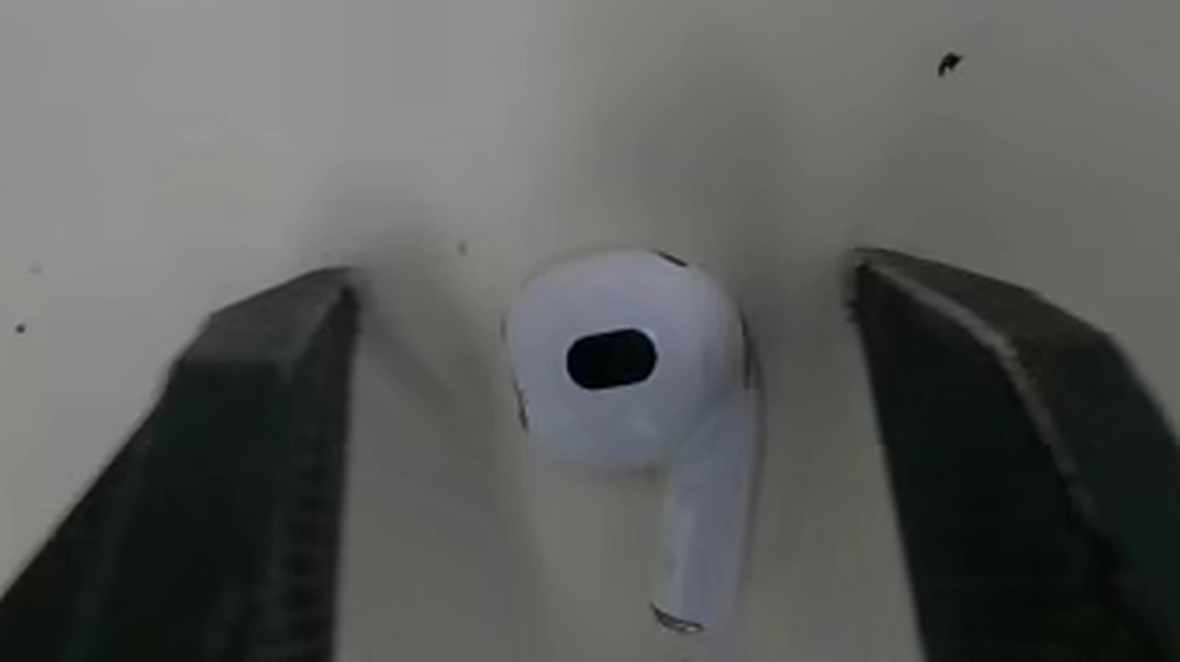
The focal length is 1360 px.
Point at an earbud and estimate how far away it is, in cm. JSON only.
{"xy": [625, 341], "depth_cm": 10.2}
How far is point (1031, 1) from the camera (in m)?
0.099
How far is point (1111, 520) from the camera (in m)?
0.066
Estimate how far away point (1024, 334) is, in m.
0.079
